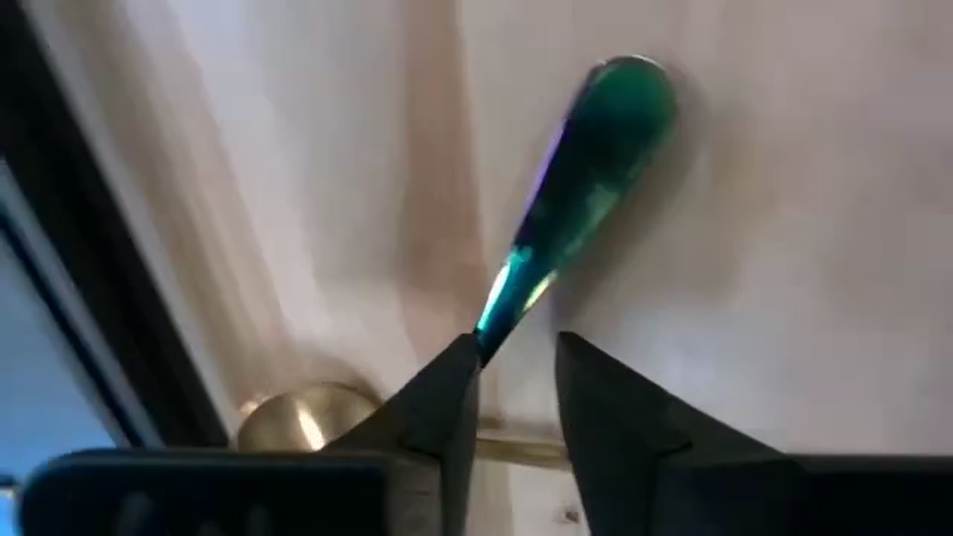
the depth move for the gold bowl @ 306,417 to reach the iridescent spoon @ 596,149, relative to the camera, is closer
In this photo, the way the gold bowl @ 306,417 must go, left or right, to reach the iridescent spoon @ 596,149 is right.
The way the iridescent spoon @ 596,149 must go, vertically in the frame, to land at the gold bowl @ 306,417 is down.
